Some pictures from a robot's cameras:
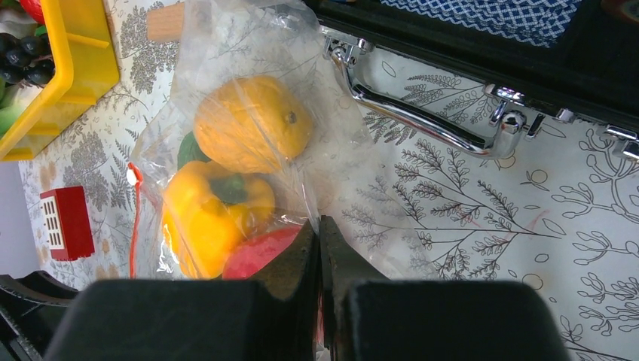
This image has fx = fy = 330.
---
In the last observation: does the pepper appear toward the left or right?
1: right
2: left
2
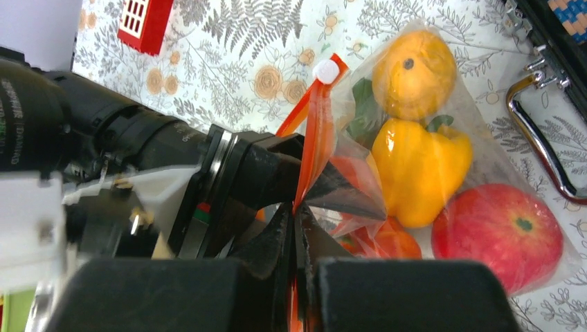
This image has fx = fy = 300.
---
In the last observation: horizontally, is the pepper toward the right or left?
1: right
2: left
1
